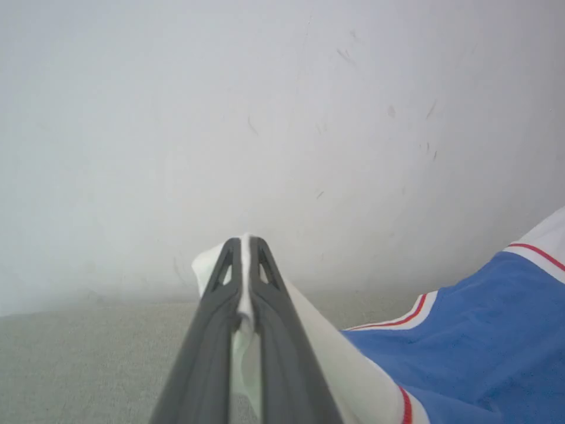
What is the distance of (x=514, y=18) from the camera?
39.2cm

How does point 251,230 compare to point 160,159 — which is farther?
point 251,230

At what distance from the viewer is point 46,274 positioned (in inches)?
18.36

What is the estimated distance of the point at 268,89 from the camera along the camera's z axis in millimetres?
383

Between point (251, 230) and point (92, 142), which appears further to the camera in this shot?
point (251, 230)

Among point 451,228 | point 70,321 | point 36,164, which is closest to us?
point 70,321

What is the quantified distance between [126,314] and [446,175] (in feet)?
1.73

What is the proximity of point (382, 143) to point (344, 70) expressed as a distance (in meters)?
0.13

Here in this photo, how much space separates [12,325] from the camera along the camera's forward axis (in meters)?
0.31

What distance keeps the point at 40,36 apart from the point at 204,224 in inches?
12.70

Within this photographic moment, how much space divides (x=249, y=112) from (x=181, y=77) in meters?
0.10

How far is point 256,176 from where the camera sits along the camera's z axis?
0.45 meters

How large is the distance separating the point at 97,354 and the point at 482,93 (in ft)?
1.98

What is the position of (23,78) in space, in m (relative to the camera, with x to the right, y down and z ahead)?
(-0.316, -0.164, 0.316)

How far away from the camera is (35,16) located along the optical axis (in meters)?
0.29

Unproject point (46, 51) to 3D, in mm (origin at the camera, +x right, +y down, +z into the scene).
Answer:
(-279, -190, 308)

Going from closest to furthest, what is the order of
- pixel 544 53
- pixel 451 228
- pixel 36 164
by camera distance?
pixel 36 164, pixel 544 53, pixel 451 228

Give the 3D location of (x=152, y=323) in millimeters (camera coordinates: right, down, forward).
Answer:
(-156, 134, 340)

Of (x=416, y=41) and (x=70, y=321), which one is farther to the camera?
(x=416, y=41)

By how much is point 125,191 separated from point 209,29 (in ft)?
0.83

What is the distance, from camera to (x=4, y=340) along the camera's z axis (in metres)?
0.29

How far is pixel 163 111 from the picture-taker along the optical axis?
0.37m

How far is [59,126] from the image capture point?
0.35 metres
